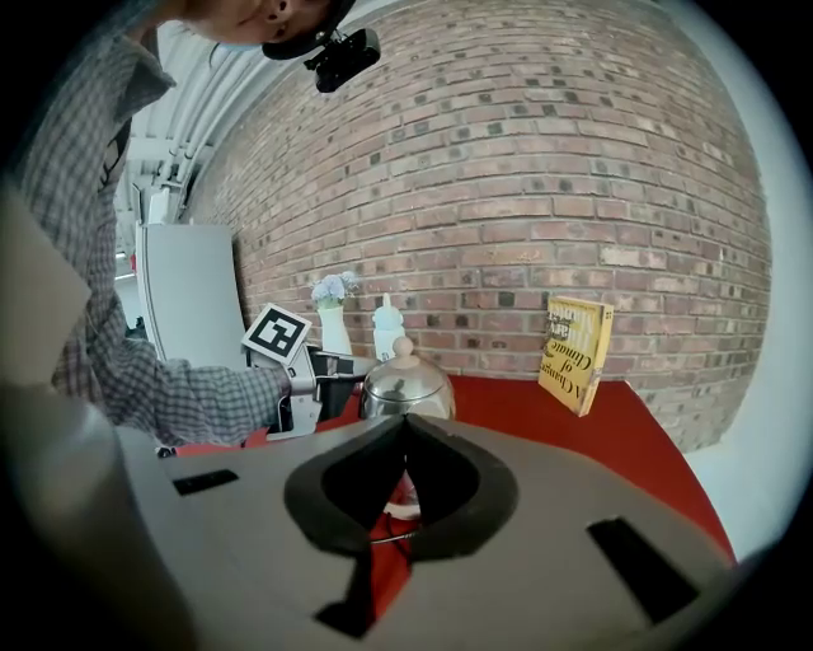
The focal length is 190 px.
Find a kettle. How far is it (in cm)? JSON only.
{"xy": [404, 385], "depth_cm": 19.6}
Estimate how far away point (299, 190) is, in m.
0.629
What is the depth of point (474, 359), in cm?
53.3
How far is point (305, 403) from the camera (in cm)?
20.4
